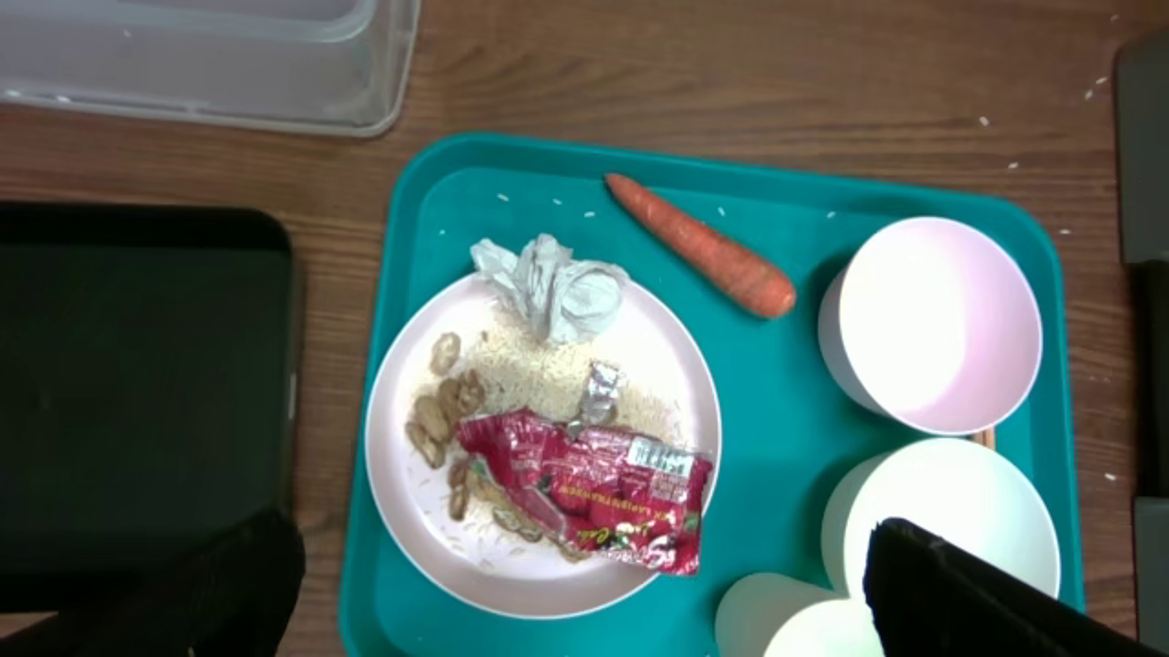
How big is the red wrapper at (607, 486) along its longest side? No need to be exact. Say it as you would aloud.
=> eleven centimetres
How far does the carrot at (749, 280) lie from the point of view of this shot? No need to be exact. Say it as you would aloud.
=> thirty-three centimetres
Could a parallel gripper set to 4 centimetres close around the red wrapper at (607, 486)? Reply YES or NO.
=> NO
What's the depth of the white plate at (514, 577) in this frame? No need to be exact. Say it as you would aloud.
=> thirty-one centimetres
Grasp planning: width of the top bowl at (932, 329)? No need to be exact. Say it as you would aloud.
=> twelve centimetres
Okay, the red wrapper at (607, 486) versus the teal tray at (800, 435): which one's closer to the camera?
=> the red wrapper
